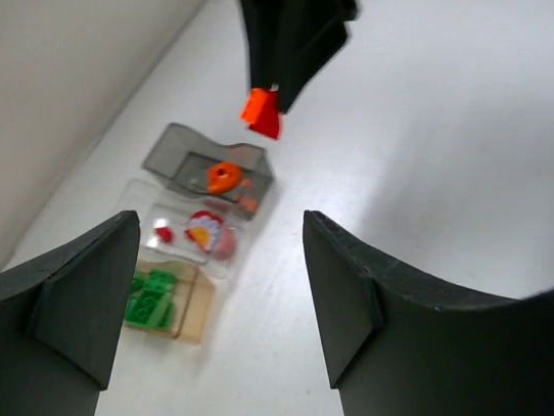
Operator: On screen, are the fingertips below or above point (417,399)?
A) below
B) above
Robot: B
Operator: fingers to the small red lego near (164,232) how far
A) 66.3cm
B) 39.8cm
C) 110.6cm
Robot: B
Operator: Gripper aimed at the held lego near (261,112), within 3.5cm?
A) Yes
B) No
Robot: B
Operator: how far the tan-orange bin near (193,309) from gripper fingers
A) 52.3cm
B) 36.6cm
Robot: B
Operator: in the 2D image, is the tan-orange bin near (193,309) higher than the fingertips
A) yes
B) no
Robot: B
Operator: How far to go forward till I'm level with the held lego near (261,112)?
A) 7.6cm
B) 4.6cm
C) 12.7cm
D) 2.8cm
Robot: C
